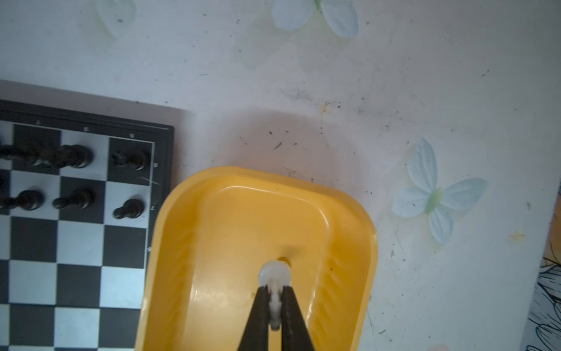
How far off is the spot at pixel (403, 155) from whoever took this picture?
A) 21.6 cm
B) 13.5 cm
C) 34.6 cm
A
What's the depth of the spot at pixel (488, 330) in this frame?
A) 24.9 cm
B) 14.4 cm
A
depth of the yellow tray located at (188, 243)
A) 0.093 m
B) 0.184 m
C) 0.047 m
B
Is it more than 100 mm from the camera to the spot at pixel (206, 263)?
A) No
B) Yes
B
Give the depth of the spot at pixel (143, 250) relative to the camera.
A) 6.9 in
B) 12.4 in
A
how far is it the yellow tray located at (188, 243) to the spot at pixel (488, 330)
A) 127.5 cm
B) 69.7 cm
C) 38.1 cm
C
